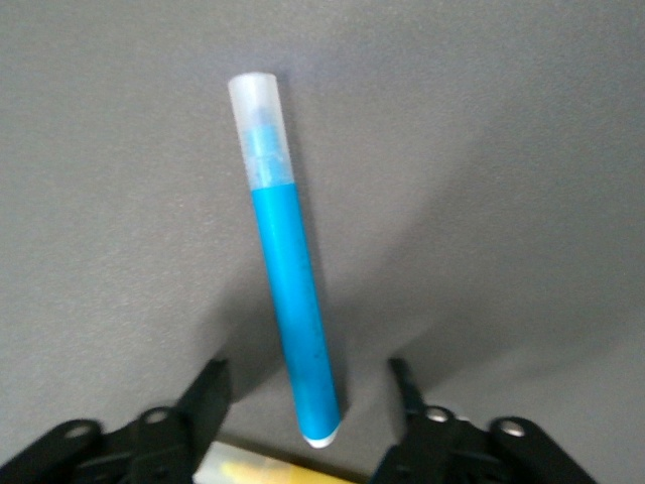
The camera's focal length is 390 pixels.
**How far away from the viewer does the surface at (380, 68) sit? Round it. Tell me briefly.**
About 5 inches.

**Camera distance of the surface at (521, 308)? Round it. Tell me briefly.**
About 6 inches from the camera.

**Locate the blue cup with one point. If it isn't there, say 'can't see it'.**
can't see it

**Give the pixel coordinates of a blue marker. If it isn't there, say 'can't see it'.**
(287, 291)

